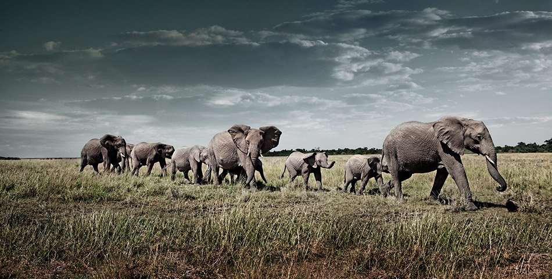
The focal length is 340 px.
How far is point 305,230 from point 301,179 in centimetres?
1362

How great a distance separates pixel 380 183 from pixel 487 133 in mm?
5146

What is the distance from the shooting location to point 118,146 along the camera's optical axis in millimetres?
21188

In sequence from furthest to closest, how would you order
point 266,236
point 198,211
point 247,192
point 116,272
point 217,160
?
point 217,160
point 247,192
point 198,211
point 266,236
point 116,272

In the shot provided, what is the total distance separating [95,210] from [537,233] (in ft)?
35.1

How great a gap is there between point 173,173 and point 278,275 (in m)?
15.1

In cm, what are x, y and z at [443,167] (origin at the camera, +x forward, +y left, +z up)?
(1128, -553, -93)

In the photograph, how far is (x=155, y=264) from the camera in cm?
521

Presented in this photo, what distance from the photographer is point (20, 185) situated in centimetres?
1123

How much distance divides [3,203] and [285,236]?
8.38 m

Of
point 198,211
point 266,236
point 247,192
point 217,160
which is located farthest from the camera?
point 217,160

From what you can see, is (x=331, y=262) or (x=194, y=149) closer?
(x=331, y=262)

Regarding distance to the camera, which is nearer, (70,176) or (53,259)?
(53,259)

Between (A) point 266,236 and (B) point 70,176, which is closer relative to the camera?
(A) point 266,236

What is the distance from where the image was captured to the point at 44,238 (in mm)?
6363

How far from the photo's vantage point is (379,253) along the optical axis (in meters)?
5.92

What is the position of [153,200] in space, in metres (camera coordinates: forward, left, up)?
(10.93, 3.94, -1.95)

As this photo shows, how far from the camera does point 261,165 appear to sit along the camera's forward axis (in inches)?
609

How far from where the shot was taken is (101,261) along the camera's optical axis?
5777 mm

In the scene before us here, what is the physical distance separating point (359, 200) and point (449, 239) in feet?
16.8

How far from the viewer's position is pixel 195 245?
6.10 metres

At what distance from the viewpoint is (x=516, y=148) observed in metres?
65.9

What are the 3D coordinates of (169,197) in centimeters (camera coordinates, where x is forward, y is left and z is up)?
(1125, 352, -191)
